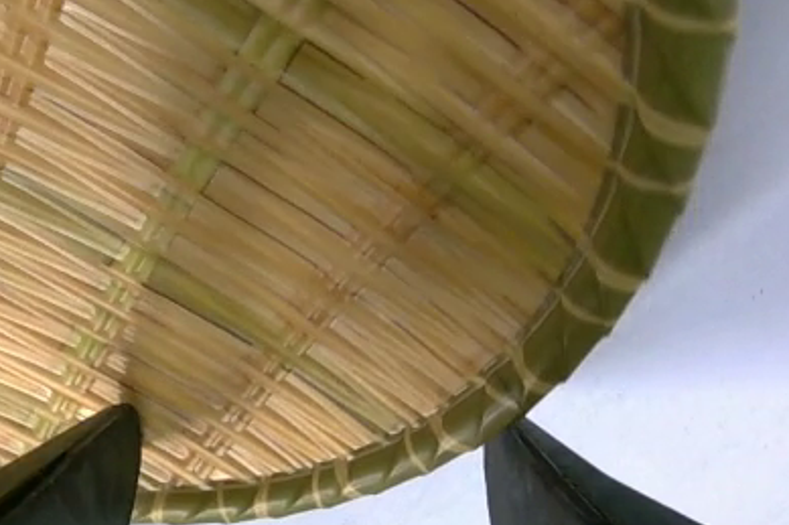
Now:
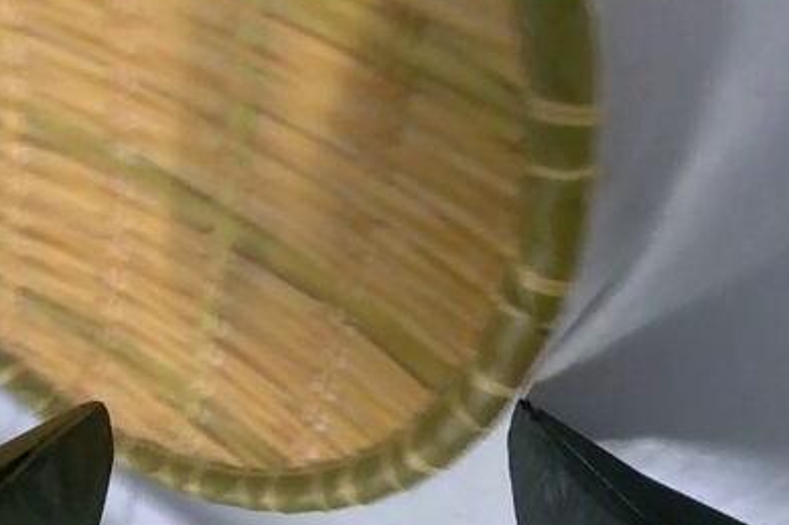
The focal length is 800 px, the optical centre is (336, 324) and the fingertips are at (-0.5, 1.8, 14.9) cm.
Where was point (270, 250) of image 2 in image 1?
[198, 293]
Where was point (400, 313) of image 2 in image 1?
[357, 369]
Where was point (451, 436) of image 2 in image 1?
[397, 473]
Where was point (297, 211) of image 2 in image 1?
[248, 266]
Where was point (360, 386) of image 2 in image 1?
[286, 422]
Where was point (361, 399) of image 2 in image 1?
[285, 432]
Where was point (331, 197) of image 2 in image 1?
[301, 263]
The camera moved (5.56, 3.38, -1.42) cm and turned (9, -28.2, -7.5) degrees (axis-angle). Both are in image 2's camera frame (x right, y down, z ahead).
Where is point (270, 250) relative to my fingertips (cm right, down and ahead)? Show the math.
In image 1: (198, 293)
Lens distortion: small
With the camera's turn undone = (198, 293) rotated by (-9, 28.2, 7.5) degrees = (599, 431)
Shift in x = 599 - 270 = 329 px
Pixels from centre = 599 - 336 = 263 px
Depth = (focal length * move right - pixels from centre * move ahead) / shift = (800 * 5.56 - 263 * (-1.42)) / 329 = (4448 - (-373.46)) / 329 = 4821.46 / 329 = 14.7 cm
Right of the camera = (x - centre x) * depth / focal length = (270 - 336) * 14.7 / 800 = -1.2 cm
Down from the camera = (y - centre y) * depth / focal length = (250 - 324) * 14.7 / 800 = -1.4 cm
Offset = (right, down, depth) - fingertips = (-1.2, -1.4, 14.7) - (-0.5, 1.8, 14.9) = (-0.7, -3.2, -0.2) cm
Between the fingers? no
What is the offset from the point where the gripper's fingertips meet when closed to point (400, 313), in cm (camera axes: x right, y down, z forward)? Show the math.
In image 1: (357, 369)
Lens distortion: small
With the camera's turn undone = (357, 369) rotated by (-9, 28.2, 7.5) degrees = (781, 548)
Shift in x = 781 - 400 = 381 px
Pixels from centre = 781 - 336 = 445 px
Depth = (focal length * move right - pixels from centre * move ahead) / shift = (800 * 5.56 - 445 * (-1.42)) / 381 = (4448 - (-631.9)) / 381 = 5079.9 / 381 = 13.3 cm
Right of the camera = (x - centre x) * depth / focal length = (400 - 336) * 13.3 / 800 = 1.1 cm
Down from the camera = (y - centre y) * depth / focal length = (313 - 324) * 13.3 / 800 = -0.2 cm
Offset = (right, down, depth) - fingertips = (1.1, -0.2, 13.3) - (-0.5, 1.8, 14.9) = (1.6, -2.0, -1.6) cm
Between the fingers? no
